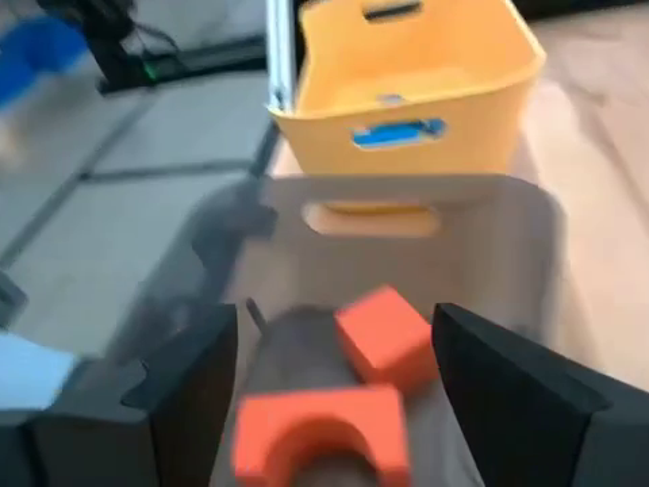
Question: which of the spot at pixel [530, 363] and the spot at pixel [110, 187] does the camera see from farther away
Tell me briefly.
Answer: That would be the spot at pixel [110, 187].

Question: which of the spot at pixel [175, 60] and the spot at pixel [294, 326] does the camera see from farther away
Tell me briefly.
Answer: That would be the spot at pixel [175, 60].

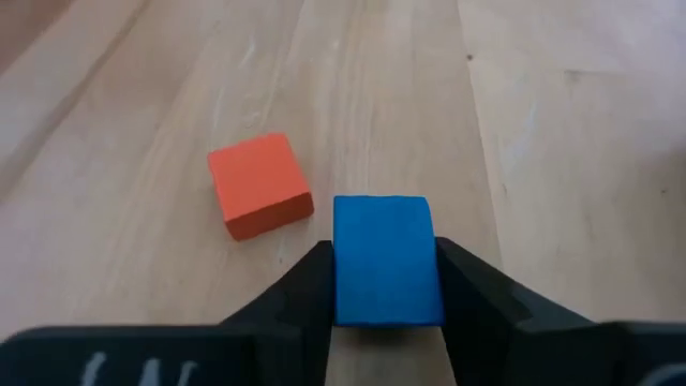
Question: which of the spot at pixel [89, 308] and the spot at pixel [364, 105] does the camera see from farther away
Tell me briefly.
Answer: That would be the spot at pixel [364, 105].

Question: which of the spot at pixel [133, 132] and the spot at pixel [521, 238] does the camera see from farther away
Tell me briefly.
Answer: That would be the spot at pixel [133, 132].

